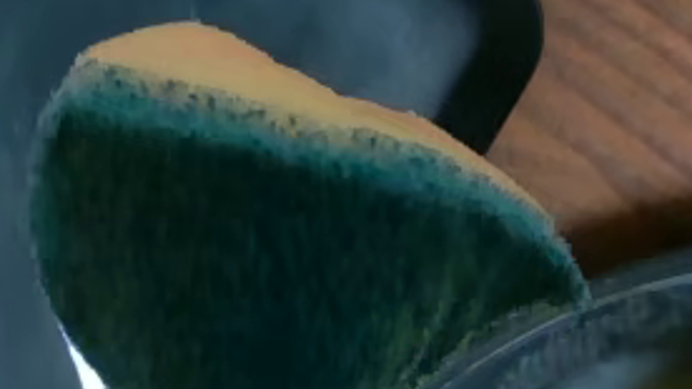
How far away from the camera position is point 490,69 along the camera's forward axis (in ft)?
0.824

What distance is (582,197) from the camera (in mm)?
275

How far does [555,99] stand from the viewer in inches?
10.53

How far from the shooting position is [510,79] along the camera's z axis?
235 millimetres

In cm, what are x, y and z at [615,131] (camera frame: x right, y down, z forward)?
(8.5, -2.0, 27.1)

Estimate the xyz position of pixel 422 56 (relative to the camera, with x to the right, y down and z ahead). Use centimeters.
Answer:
(2.3, -4.4, 26.1)

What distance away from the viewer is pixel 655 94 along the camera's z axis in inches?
10.60

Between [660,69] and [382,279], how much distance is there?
0.223m

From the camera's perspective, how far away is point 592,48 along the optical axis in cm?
26.5

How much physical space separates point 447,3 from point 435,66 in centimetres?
2.0

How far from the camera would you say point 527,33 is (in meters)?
0.227

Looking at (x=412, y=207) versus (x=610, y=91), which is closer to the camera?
(x=412, y=207)

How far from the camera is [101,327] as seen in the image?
0.077 meters

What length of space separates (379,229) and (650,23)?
0.727 ft

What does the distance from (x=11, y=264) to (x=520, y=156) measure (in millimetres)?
173

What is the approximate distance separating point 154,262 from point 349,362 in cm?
2.0

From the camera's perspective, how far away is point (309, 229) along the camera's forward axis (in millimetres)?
70

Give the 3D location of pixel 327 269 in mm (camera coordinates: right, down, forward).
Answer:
(-2, 6, 70)
